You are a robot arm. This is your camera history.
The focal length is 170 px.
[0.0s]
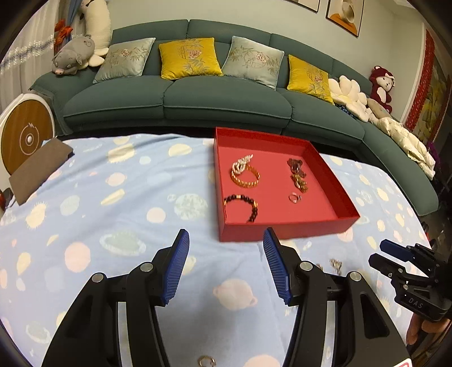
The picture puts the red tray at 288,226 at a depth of 21.5 cm.
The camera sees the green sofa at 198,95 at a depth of 78.6 cm.
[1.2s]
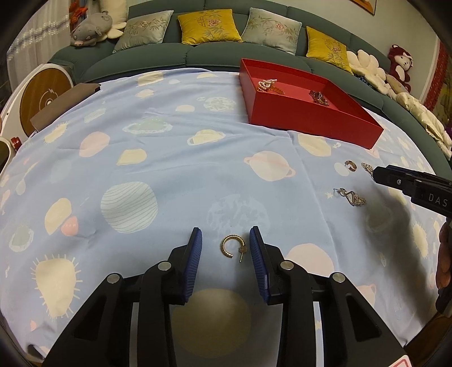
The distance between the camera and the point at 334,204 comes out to 15.5 cm.
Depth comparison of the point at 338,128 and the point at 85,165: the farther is the point at 338,128.
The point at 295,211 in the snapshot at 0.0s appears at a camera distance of 29.3 cm.
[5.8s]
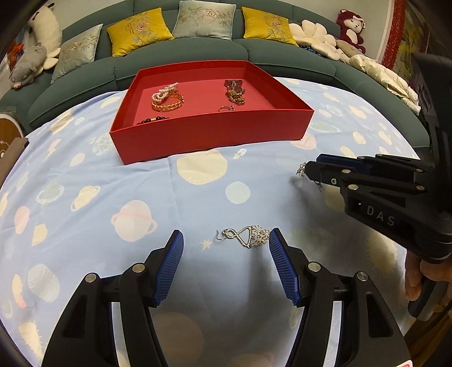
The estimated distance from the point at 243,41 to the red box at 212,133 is 108.9 cm.
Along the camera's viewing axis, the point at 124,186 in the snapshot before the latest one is 12.5 cm out.
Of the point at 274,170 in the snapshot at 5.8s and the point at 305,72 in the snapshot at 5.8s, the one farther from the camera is the point at 305,72 in the snapshot at 5.8s.
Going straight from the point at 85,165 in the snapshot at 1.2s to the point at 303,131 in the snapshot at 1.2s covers 28.9 cm.
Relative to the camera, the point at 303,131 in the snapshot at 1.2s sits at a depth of 22.2 cm.
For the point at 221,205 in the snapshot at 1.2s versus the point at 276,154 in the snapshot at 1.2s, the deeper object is the point at 276,154 in the snapshot at 1.2s.
